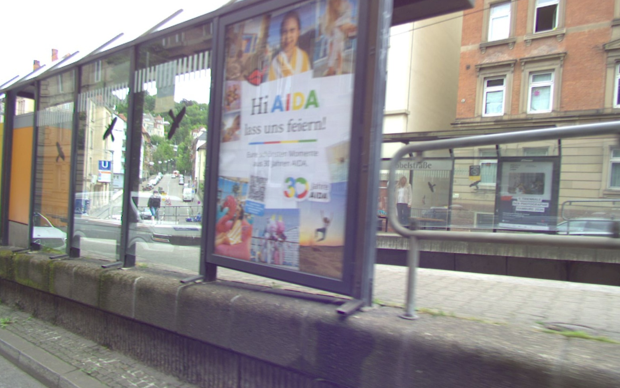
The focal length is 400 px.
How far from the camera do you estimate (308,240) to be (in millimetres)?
12073

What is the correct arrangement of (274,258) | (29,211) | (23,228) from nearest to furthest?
(29,211) → (23,228) → (274,258)

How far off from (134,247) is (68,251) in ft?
3.05

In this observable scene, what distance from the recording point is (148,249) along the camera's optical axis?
19.0 feet

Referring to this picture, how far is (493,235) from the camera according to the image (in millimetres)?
1845

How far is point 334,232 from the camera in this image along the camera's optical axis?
495 inches

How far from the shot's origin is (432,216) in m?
2.07

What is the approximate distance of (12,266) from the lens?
17.6 ft

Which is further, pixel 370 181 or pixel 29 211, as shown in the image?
pixel 29 211

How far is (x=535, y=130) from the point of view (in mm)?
1755

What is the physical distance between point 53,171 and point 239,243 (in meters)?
9.70

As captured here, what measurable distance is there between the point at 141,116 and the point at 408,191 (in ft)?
9.29

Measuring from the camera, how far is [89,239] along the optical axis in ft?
25.6

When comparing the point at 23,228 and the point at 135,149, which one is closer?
the point at 135,149

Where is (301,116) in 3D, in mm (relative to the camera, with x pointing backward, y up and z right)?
(-2549, 478, -56)

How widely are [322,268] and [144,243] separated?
22.7 feet

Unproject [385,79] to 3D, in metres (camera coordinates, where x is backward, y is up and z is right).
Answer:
(-2.22, 0.61, 0.42)

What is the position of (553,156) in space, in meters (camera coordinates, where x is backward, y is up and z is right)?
(-1.71, 0.15, 1.02)

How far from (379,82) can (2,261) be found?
220 inches

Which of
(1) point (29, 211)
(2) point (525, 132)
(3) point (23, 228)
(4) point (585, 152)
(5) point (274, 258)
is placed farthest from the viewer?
(5) point (274, 258)

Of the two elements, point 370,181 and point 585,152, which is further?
point 370,181

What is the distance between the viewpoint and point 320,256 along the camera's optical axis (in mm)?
12716

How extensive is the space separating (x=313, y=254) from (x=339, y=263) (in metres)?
1.04
